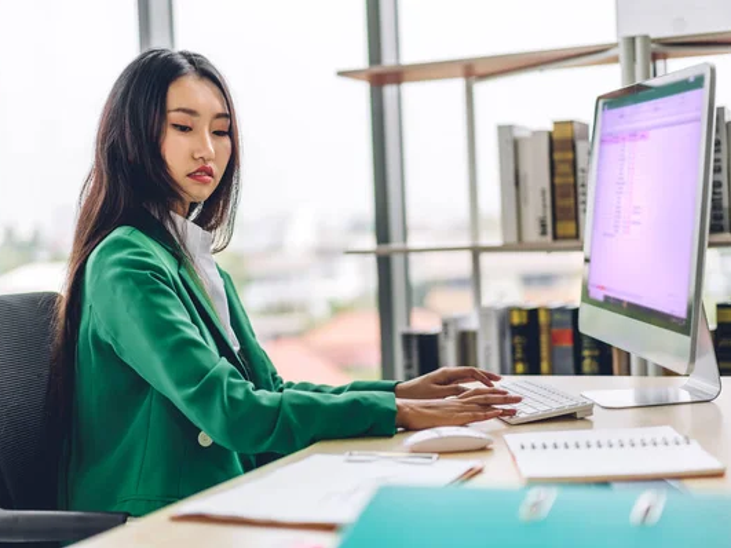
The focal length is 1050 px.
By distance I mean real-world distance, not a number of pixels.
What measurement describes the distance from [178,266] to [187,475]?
329mm

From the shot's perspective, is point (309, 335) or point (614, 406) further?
point (309, 335)

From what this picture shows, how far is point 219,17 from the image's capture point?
10.5ft

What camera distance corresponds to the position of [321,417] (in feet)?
4.64

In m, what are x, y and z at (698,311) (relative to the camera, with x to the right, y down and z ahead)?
(0.44, 0.05, 1.40)

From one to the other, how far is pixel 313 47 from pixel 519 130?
867mm

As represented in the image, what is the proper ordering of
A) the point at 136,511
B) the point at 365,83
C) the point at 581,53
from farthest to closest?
1. the point at 365,83
2. the point at 581,53
3. the point at 136,511

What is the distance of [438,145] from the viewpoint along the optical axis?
3.05 metres

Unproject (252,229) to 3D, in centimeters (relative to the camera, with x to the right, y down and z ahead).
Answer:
(-36, -14, 335)

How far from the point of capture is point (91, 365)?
159cm

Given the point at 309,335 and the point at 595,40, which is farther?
the point at 309,335

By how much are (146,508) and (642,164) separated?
90 cm

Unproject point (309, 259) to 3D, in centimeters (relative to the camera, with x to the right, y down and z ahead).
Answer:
(-18, -5, 330)

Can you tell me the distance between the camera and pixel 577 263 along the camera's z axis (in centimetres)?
289

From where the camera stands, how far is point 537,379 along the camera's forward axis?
6.27ft

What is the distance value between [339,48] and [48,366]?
5.95 feet

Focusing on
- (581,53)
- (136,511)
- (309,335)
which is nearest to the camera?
(136,511)

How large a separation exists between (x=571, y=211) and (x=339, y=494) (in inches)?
64.1

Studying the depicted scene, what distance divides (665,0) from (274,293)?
1.62 meters

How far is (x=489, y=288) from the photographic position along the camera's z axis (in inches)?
114

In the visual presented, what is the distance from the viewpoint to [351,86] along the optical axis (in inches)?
122

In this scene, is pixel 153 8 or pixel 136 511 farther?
pixel 153 8

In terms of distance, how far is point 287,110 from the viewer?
3.30 meters
